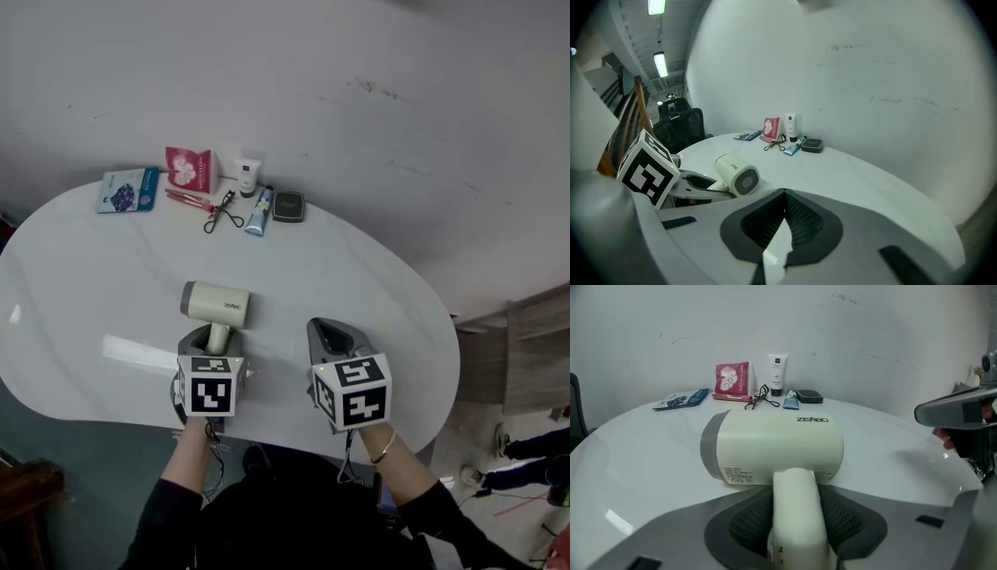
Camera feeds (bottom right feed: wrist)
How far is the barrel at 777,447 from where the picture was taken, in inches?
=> 3.7 in
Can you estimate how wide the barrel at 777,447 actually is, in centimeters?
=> 5.4 cm
